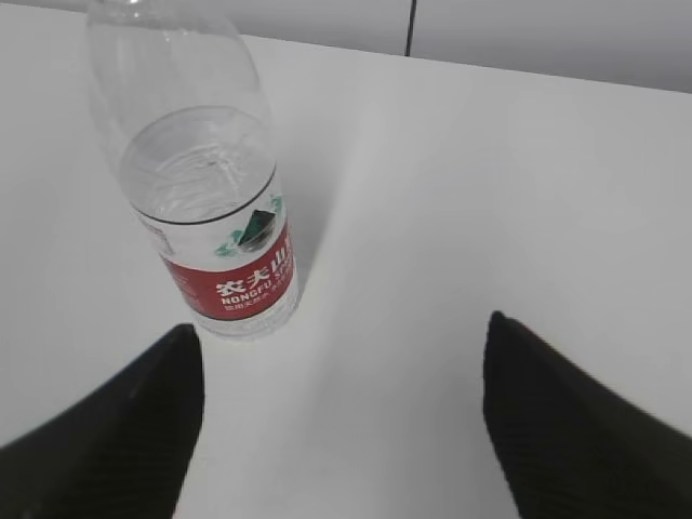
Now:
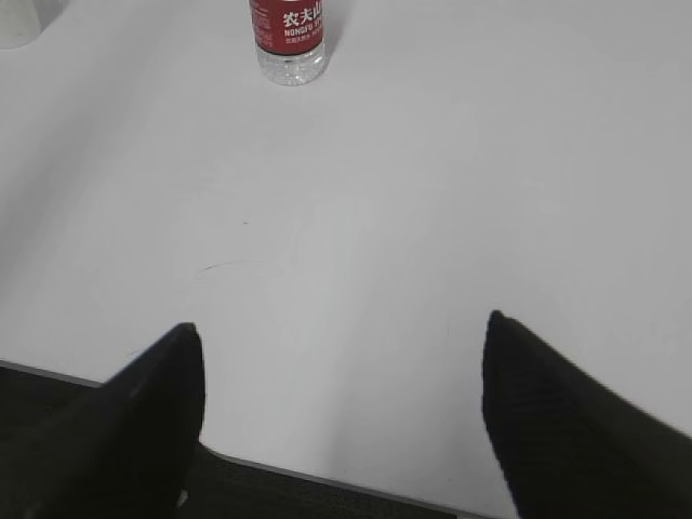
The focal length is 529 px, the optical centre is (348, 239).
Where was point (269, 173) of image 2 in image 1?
out of view
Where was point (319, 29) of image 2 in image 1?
[284, 276]
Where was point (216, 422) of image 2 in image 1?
out of view
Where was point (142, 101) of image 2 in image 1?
[4, 395]
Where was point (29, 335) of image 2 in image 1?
out of view
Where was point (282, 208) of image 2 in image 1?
out of view
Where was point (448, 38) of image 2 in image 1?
[486, 234]
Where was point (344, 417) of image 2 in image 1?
out of view
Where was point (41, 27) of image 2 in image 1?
out of view
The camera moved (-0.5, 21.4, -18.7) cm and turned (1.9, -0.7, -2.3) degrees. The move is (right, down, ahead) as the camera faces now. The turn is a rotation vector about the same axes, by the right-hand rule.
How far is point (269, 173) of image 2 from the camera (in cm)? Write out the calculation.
Match in image 1: out of view, so can't triangulate
Depth ≈ 43.5 cm
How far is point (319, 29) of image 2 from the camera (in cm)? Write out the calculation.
Match in image 1: (284, 276)
Lens distortion: small
Without the rotation = (284, 276) rotated by (-1.9, 0.7, 2.3) degrees = (289, 291)
Parallax in y = 291 − 29 = 262 px
Pixels from centre = 291 − 239 = 52 px
Depth = (focal length × move down − pixels from centre × move ahead) / parallax = (529 × 21.4 − 52 × (-18.7)) / 262 = (11320.6 − (-972.4)) / 262 = 12293 / 262 = 46.9 cm
